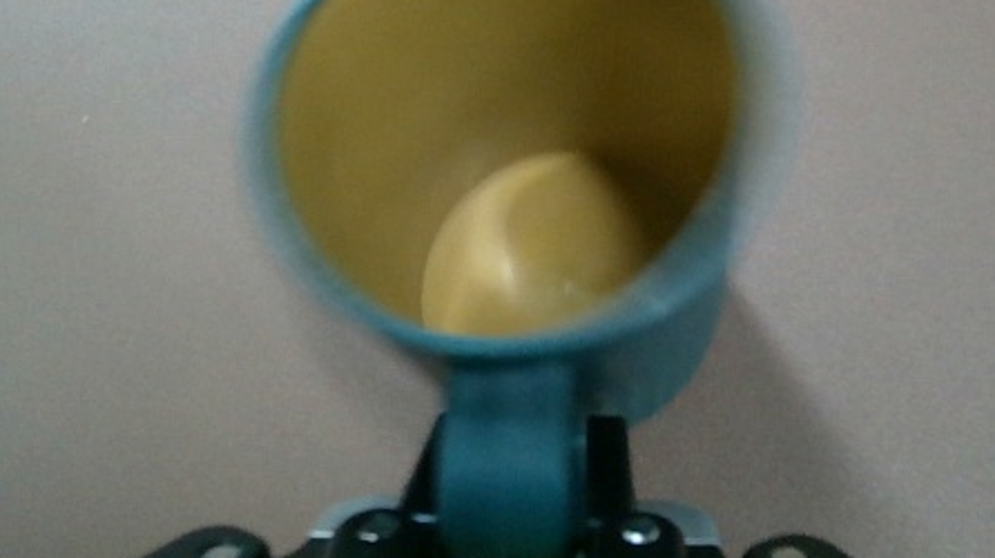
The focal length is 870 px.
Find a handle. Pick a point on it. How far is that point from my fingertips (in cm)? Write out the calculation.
Where the fingertips would meet: at (528, 497), depth ~ 16.4 cm
Handle: at (509, 449), depth ~ 12.1 cm
Forward = object depth - fingertip depth = 12.1 - 16.4 = -4.3 cm
Right of the fingertips ~ 0.0 cm
Down from the fingertips ~ -2.3 cm
Distance = sqrt(forward**2 + right**2 + down**2) = sqrt((-4.3)**2 + 0.0**2 + (-2.3)**2) = 4.9 cm
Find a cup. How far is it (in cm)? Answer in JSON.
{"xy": [518, 110], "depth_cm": 19.1}
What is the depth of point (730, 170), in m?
0.181
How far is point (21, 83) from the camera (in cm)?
29.7
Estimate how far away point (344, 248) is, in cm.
16.3
